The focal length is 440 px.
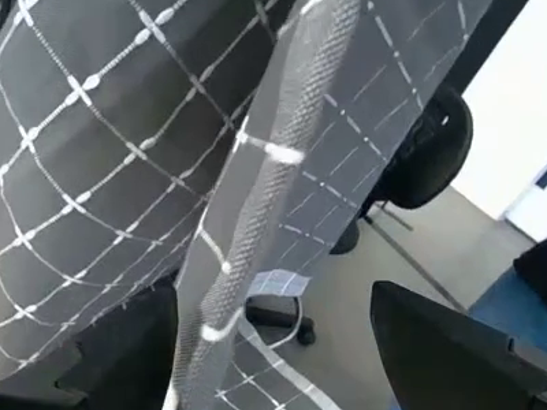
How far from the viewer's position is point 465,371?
0.234 feet

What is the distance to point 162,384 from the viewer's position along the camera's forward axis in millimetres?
87

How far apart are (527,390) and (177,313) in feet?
0.227

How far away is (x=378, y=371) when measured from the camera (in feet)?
4.290

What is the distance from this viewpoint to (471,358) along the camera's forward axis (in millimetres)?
70

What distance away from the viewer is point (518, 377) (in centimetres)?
6.3

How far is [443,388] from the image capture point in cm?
7.7

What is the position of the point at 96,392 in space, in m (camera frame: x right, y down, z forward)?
(-0.023, 0.025, 0.055)

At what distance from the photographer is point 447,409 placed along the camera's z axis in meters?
0.076

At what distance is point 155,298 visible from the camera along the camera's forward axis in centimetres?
9.0

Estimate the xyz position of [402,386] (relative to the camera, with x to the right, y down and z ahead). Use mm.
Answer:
(26, 37, 90)

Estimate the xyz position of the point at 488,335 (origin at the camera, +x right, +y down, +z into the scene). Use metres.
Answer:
(0.037, 0.023, 0.078)

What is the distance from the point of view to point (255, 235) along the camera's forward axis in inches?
3.76

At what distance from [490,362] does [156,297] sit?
2.42 inches
